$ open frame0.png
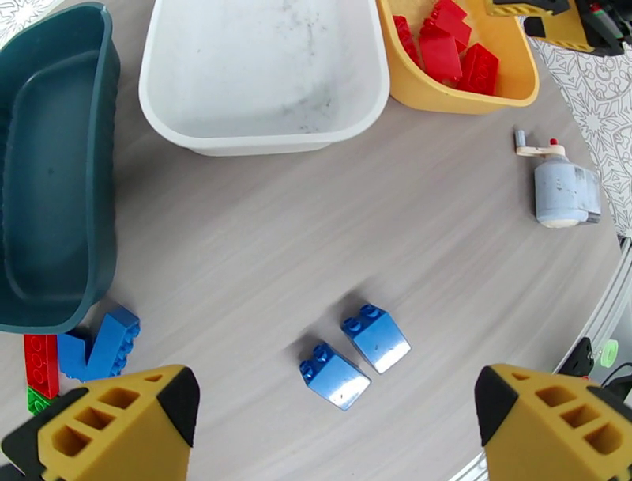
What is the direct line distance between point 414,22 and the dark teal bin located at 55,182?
37.3 centimeters
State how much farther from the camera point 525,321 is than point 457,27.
5.0 centimeters
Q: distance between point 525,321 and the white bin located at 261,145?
31.6 centimeters
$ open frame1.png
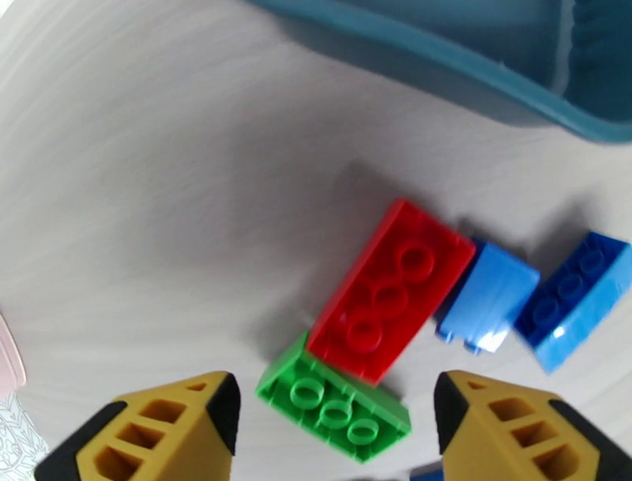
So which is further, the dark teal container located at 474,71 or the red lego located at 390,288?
The red lego
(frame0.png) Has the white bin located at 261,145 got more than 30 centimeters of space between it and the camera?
No
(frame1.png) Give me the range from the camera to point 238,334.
14.0 centimeters
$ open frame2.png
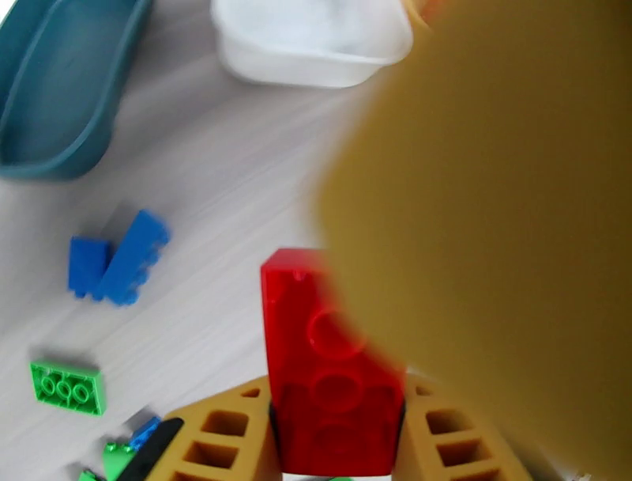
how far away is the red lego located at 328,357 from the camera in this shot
6.7 centimeters
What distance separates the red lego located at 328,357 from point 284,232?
18.9 centimeters
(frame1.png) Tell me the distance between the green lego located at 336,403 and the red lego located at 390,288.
5.2 centimeters
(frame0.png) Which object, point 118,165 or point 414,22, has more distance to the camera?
Point 414,22
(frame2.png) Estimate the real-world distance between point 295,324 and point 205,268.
17.7 centimeters
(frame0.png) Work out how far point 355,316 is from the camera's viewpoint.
25.3 centimeters
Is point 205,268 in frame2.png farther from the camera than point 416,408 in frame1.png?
Yes
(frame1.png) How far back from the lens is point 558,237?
12.3 centimeters
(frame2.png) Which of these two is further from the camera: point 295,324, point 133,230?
Point 133,230
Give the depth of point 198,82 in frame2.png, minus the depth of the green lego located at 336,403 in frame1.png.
12.1 centimeters
